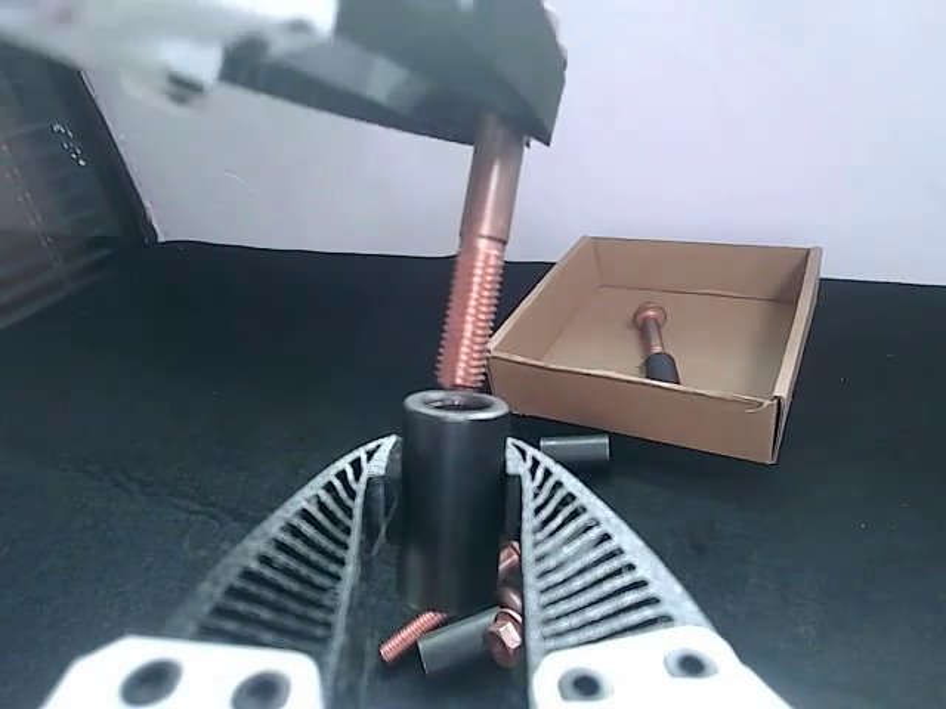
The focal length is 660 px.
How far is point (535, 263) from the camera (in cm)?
54.1
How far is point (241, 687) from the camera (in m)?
0.070
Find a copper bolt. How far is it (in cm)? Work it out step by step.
Location: (481, 251)
Endpoints: (457, 387), (503, 125)
Size in the image = √((503 − 457)² + (387 − 125)²) = 266 px
Actual size ≈ 4.7 cm
Depth = focal length × actual size / size in the image = 660 × 4.7 / 266 = 11.7 cm
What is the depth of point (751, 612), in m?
0.257
